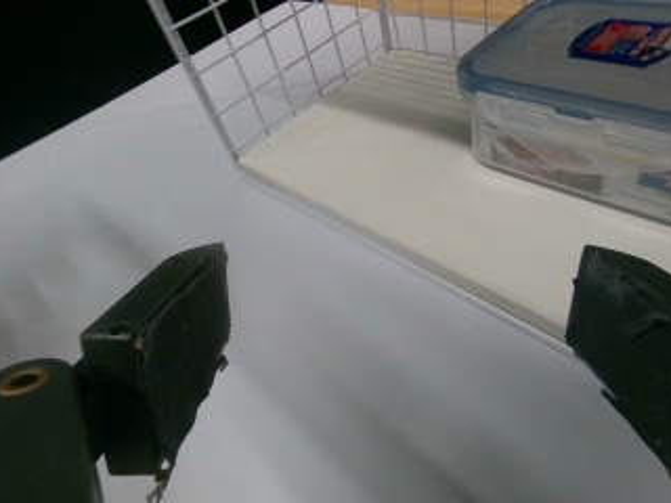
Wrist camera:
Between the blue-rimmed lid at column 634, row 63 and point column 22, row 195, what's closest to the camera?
blue-rimmed lid at column 634, row 63
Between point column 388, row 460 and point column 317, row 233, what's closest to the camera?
point column 388, row 460
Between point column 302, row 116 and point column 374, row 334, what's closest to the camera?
point column 374, row 334
